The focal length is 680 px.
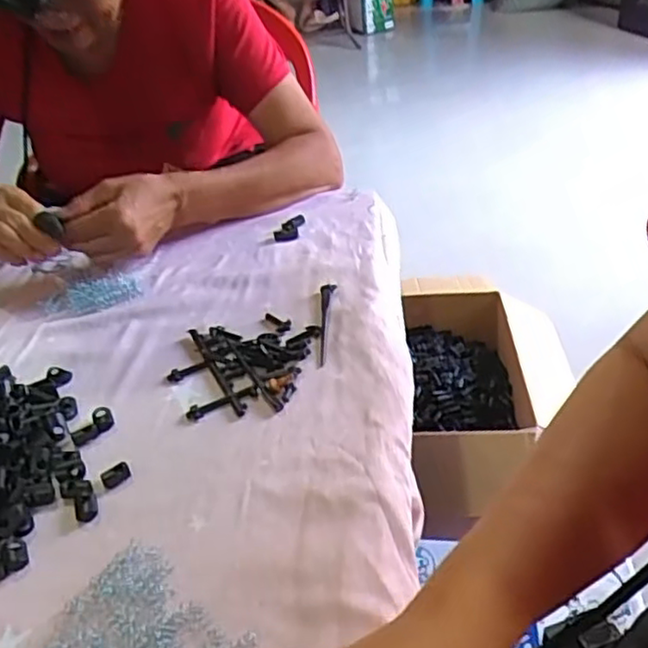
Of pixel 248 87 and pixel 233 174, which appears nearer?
pixel 233 174

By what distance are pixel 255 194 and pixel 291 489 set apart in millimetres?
429

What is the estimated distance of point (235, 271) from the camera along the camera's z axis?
2.345 ft

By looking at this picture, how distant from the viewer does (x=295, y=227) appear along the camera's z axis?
2.560ft

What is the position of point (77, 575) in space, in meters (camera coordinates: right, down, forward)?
(-0.157, 0.160, 0.435)

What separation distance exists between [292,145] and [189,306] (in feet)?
0.935

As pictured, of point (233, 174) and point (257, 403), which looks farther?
point (233, 174)

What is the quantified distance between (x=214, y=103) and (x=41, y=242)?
326mm

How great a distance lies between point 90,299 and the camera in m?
0.688

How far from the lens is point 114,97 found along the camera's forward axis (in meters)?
0.872

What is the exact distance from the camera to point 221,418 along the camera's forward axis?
541 millimetres

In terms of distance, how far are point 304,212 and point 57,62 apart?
351 mm

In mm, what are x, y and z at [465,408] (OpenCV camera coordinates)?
(226, 136, 1091)

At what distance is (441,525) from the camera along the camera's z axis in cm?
92.1

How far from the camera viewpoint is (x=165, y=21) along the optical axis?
2.475ft

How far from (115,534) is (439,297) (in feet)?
2.856

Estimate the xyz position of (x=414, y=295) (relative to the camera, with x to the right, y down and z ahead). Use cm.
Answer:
(16.4, -5.2, 124.0)

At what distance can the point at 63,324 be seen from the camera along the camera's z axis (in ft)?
2.181

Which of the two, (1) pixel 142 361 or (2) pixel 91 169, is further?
(2) pixel 91 169

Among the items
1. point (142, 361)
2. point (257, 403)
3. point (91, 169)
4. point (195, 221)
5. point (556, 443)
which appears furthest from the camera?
point (91, 169)

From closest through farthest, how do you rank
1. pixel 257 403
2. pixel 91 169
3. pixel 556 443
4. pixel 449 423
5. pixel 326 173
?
pixel 556 443, pixel 257 403, pixel 326 173, pixel 91 169, pixel 449 423

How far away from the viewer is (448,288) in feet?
4.152

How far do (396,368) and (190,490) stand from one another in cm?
19.7
